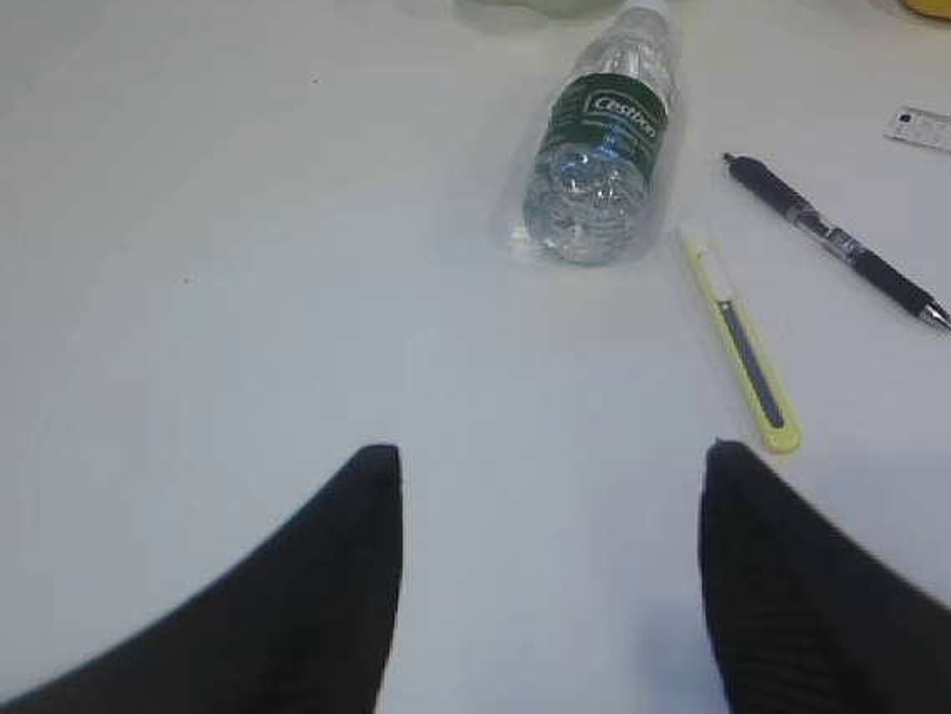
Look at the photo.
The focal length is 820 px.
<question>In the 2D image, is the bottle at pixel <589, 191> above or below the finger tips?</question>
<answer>above</answer>
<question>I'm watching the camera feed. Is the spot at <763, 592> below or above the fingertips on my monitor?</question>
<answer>below</answer>
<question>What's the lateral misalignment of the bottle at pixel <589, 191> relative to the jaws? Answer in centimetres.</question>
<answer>2.1 to the right</answer>
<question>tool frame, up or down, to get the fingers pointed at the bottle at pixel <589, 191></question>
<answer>down</answer>
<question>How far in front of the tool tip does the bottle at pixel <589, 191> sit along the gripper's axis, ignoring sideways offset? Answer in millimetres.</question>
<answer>276</answer>
